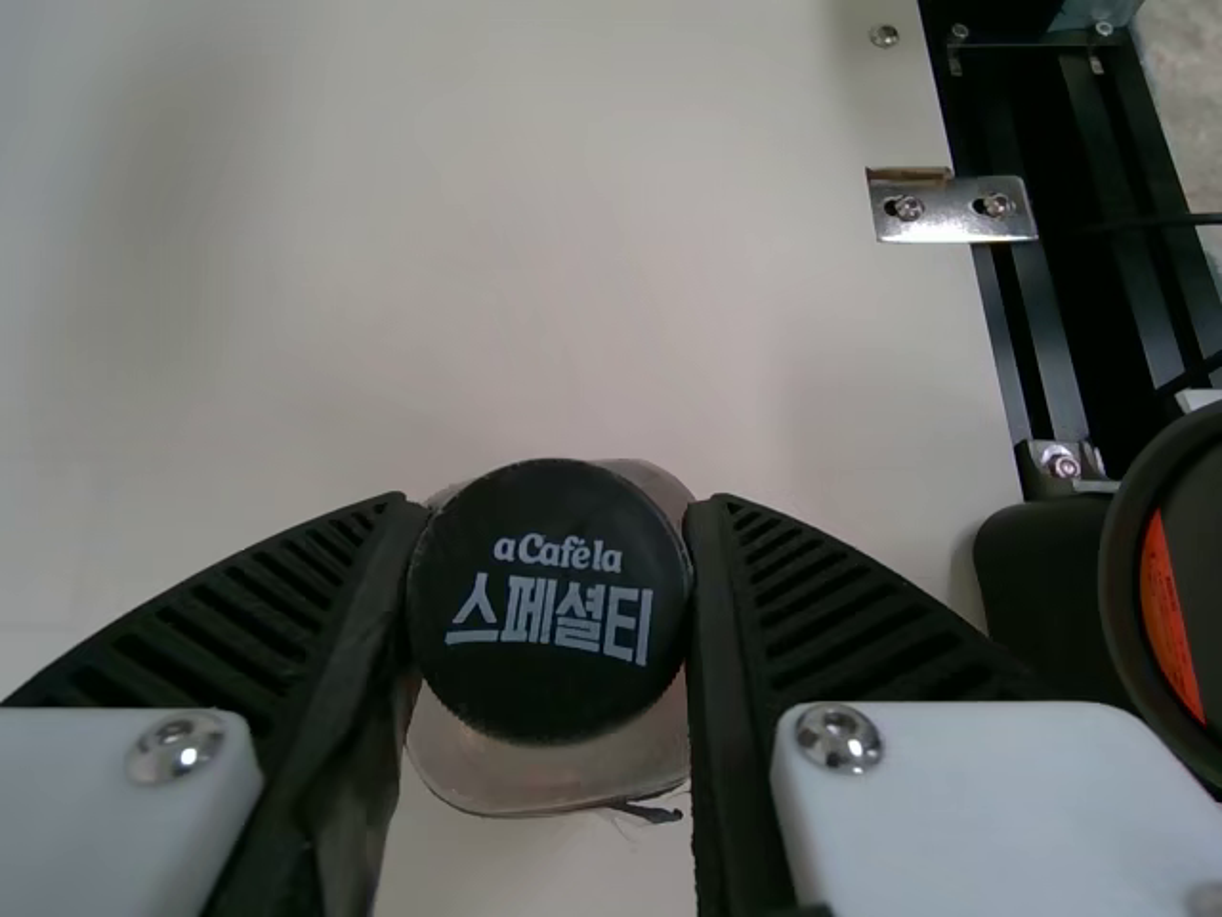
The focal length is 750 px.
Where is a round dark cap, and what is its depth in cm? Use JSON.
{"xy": [548, 577], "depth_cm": 10.1}
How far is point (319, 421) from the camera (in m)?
0.28
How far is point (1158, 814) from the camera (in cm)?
5.9
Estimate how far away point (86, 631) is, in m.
0.26
